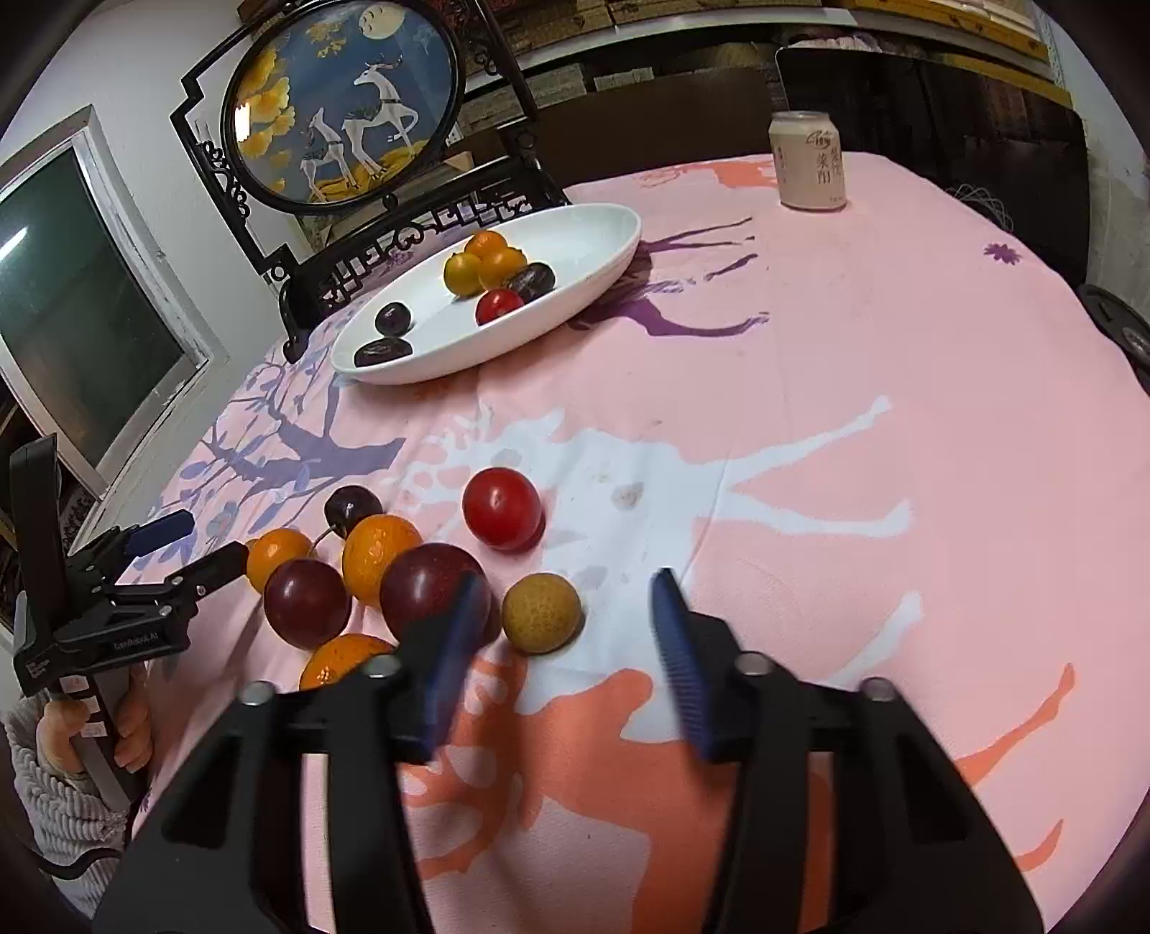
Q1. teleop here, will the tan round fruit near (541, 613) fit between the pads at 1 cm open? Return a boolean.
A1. false

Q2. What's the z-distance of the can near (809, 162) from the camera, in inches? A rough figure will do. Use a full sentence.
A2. Along the camera's viewing axis, the can near (809, 162) is 10 in out.

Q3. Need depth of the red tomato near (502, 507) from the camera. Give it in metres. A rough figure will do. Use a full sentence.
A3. The camera is separated from the red tomato near (502, 507) by 0.16 m.

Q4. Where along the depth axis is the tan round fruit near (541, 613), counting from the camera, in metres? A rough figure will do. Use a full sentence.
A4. The tan round fruit near (541, 613) sits 0.13 m from the camera.

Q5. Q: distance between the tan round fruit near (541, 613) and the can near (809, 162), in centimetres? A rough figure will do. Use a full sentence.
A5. The real-world distance between the tan round fruit near (541, 613) and the can near (809, 162) is approximately 39 cm.

